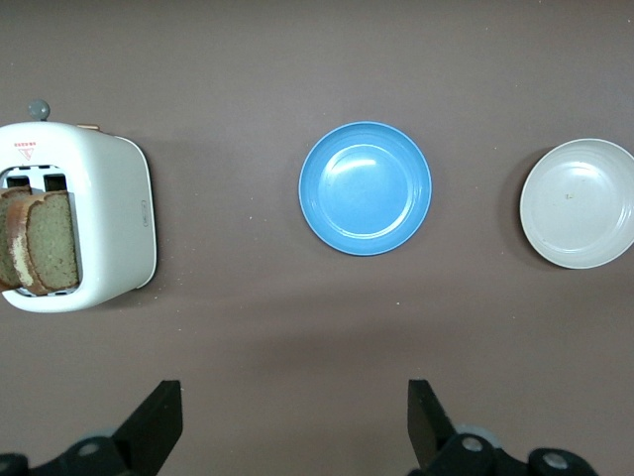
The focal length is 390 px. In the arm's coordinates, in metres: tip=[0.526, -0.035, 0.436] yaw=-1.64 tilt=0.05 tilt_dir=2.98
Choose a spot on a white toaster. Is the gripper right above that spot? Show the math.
White toaster: pixel (102, 171)
Going straight down, the gripper lands at: (315, 244)
Error right in the picture ≈ -0.250 m
Error up in the picture ≈ 0.111 m
Picture right, in the arm's axes = (cos(yaw), sin(yaw)) = (cos(-1.64), sin(-1.64)) = (-0.069, -0.998)
Picture up, in the arm's axes = (-sin(yaw), cos(yaw)) = (0.998, -0.069)
Move = error right · picture right + error up · picture up = -0.250 · (-0.069, -0.998) + 0.111 · (0.998, -0.069) = (0.128, 0.242) m
Goal = tip + move = (0.526, -0.035) + (0.128, 0.242) = (0.654, 0.207) m
Distance to move = √(0.128² + 0.242²) = 0.274 m
Lined up (within 0.02 m)? 0.274 ≥ 0.02, so no
